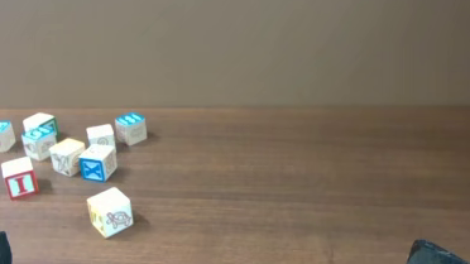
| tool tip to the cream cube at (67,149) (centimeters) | 41 |
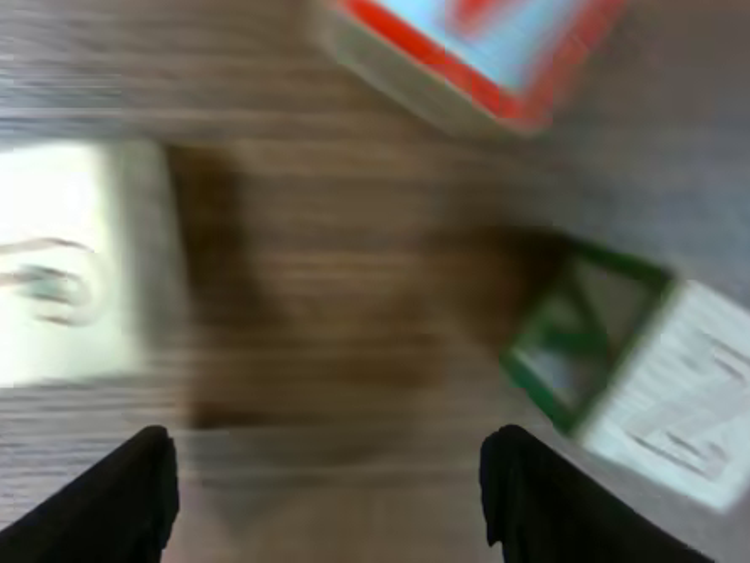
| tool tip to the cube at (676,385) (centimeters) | 6 |
